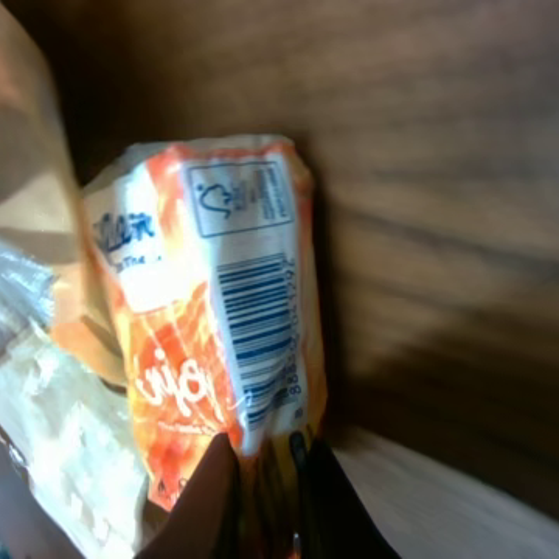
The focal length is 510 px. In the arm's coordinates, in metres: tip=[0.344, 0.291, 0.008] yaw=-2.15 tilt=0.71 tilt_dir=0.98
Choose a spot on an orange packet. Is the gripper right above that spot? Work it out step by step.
Orange packet: pixel (197, 207)
Going straight down, the gripper lands at: (333, 415)
Offset right in the image ≈ -0.011 m
Offset up in the image ≈ 0.049 m
Image right, in the arm's axes = (cos(yaw), sin(yaw)) = (cos(-2.15), sin(-2.15)) = (-0.547, -0.837)
Image up, in the arm's axes = (-sin(yaw), cos(yaw)) = (0.837, -0.547)
Move = offset right × image right + offset up × image up = -0.011 × (-0.547, -0.837) + 0.049 × (0.837, -0.547) = (0.047, -0.018) m
Target = tip + move = (0.344, 0.291) + (0.047, -0.018) = (0.391, 0.273) m
Distance to move = √(0.047² + (-0.018)²) = 0.050 m
Lined up (within 0.02 m)? 0.050 ≥ 0.02, so no
